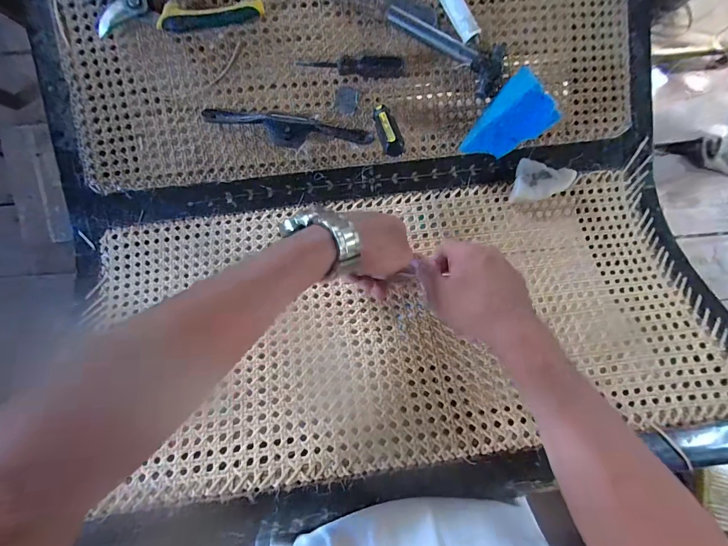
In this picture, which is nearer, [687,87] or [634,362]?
[634,362]

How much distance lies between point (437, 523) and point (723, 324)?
1.233 ft

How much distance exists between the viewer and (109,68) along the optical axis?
40.1 centimetres

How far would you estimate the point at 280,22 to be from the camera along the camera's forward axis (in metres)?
0.408

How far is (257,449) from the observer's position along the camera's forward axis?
12.98 inches

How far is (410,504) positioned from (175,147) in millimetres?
466

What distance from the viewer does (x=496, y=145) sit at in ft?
1.405

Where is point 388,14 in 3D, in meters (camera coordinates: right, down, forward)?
(0.028, -0.303, 0.397)

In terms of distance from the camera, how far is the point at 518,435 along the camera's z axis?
1.093ft

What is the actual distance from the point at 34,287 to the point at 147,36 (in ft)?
5.133

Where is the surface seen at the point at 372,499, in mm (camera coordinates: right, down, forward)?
(8, 218, 327)

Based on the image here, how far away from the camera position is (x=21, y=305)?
1.434 meters

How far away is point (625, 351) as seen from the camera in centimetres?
36.5

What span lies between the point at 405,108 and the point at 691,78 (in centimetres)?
143.8

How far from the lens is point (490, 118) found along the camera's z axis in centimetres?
39.6

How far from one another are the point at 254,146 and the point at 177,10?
16.3 cm

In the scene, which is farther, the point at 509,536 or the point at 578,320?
the point at 578,320

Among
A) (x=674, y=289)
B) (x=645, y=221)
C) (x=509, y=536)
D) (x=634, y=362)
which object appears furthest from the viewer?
(x=645, y=221)

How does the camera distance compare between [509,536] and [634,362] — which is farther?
[634,362]

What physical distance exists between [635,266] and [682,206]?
4.067 ft

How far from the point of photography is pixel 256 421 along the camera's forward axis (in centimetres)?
34.0

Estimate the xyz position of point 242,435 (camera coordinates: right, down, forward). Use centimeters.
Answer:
(-12.0, 16.0, 33.4)

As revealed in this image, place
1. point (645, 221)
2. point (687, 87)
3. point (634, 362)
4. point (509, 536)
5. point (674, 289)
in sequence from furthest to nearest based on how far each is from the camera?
1. point (687, 87)
2. point (645, 221)
3. point (674, 289)
4. point (634, 362)
5. point (509, 536)
